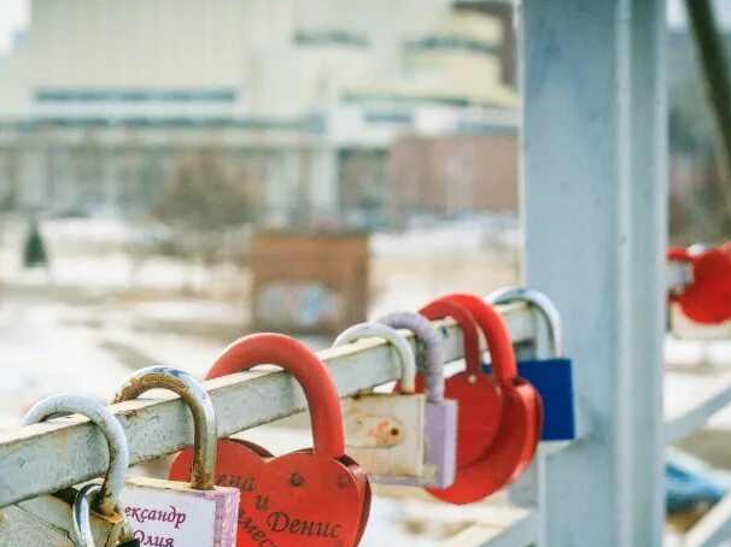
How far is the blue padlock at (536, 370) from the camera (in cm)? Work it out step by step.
Endpoints: (512, 287), (572, 440)
Real span ≈ 10.9 cm
Apparent span = √((572 - 512)² + (440 - 287)²) = 164 px
Focal length ≈ 1380 px
Depth = focal length × real span / apparent span = 1380 × 10.9 / 164 = 91.7 cm
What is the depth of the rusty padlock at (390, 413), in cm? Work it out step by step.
Endpoints: (372, 322), (392, 483)
Real span ≈ 8.3 cm
Apparent span = √((392 - 372)² + (483 - 322)²) = 162 px
Depth = focal length × real span / apparent span = 1380 × 8.3 / 162 = 70.7 cm
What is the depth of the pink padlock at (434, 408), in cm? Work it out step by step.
Endpoints: (414, 312), (425, 488)
Real span ≈ 9.6 cm
Apparent span = √((425 - 414)² + (488 - 312)²) = 176 px
Depth = focal length × real span / apparent span = 1380 × 9.6 / 176 = 75.3 cm
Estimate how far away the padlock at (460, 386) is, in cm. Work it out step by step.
Endpoints: (443, 296), (482, 455)
Real span ≈ 10.0 cm
Apparent span = √((482 - 443)² + (455 - 296)²) = 164 px
Depth = focal length × real span / apparent span = 1380 × 10.0 / 164 = 84.1 cm
